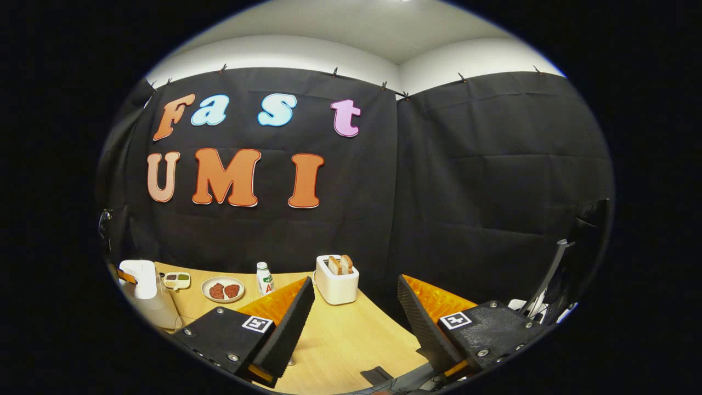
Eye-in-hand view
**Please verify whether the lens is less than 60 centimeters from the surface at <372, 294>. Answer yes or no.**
No.

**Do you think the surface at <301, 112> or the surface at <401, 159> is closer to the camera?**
surface at <301, 112>

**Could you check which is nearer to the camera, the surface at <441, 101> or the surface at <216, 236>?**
surface at <216, 236>

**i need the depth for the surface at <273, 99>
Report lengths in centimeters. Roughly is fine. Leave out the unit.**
70

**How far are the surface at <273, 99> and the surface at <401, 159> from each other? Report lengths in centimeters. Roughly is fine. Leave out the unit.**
85

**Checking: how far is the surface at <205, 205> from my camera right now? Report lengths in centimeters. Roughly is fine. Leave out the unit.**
63

